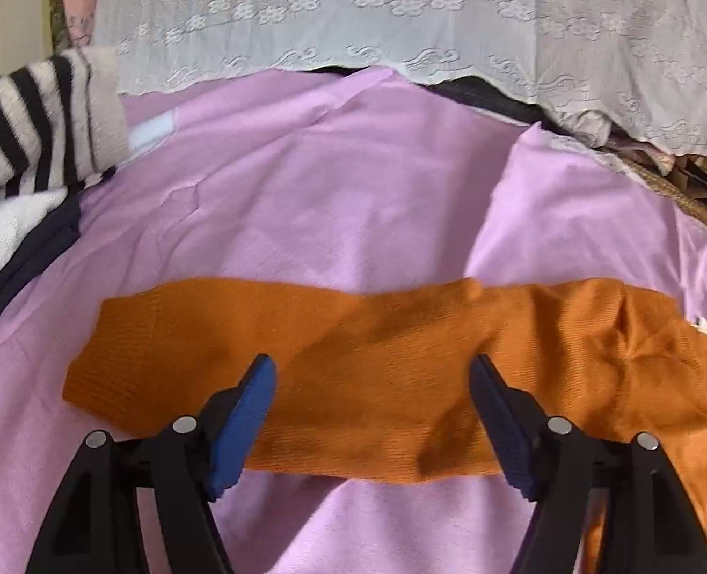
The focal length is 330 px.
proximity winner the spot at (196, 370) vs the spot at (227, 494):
The spot at (227, 494).
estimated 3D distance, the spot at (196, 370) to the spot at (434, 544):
129mm.
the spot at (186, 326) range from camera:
145mm.
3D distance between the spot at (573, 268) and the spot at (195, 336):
274mm.
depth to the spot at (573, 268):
230mm.
